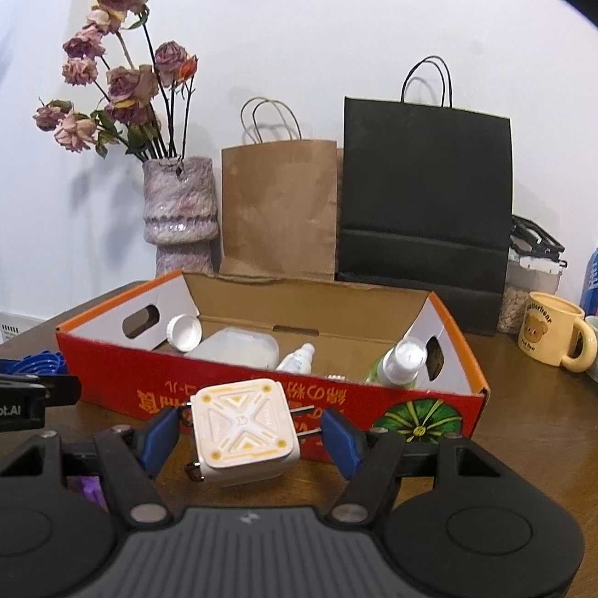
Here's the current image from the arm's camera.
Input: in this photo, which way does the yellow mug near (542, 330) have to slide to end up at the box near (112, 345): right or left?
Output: left
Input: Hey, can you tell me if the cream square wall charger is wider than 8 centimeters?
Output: Nope.
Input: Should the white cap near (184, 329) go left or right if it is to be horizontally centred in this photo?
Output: right
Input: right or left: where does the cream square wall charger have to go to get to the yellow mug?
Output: right
